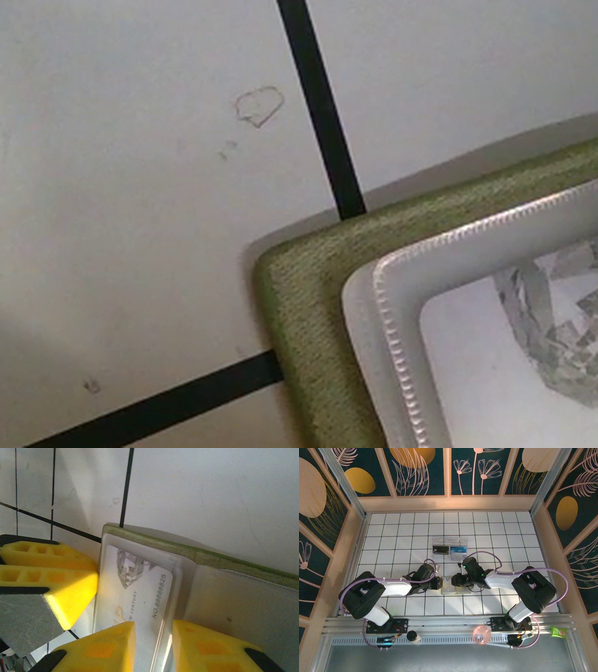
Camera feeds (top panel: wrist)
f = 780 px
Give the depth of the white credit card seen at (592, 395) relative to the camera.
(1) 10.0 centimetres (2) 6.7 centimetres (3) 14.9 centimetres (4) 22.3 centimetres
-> 1
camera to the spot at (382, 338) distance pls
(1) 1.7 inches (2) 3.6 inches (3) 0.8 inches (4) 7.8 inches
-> 2
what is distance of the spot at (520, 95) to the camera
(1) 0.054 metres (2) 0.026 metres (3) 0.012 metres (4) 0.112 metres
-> 4
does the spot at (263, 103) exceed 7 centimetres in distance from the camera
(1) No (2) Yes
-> 2
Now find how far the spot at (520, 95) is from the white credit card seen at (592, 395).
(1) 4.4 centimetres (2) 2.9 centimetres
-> 1
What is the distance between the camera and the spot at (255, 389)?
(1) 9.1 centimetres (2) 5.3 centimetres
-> 1
